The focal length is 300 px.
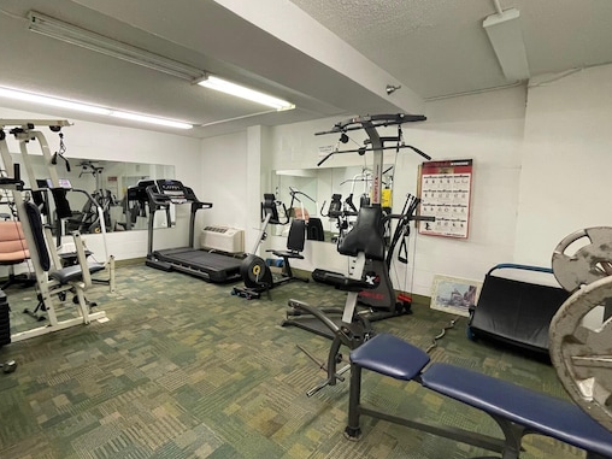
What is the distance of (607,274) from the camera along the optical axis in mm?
1586

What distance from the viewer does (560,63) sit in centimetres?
294

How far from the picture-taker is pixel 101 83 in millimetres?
3340

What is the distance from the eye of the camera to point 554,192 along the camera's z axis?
10.7 ft

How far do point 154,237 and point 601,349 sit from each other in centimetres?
687

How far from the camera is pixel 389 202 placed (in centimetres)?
439

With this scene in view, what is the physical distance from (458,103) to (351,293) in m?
2.77

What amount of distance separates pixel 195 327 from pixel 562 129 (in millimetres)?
4346

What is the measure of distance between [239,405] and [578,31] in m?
3.75

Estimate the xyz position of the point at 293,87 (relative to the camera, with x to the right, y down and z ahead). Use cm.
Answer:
(-13, -136, 287)

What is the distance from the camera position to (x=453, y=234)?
3909mm

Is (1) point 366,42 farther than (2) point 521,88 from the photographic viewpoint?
No

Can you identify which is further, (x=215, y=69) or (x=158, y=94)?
(x=158, y=94)

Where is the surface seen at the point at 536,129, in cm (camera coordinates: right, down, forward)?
(240, -105, 328)

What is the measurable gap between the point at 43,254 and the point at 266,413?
2.67 meters

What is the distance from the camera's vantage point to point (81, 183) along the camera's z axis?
5402 mm

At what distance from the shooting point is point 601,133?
119 inches

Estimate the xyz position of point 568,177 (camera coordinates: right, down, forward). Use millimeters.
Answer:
(2622, -529, 3182)

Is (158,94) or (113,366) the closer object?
(113,366)

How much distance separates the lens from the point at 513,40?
2.37m

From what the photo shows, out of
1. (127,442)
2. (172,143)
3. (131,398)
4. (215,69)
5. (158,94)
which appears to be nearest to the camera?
(127,442)

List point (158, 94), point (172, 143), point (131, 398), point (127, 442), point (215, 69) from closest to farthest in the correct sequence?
point (127, 442), point (131, 398), point (215, 69), point (158, 94), point (172, 143)

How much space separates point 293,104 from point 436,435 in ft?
12.8
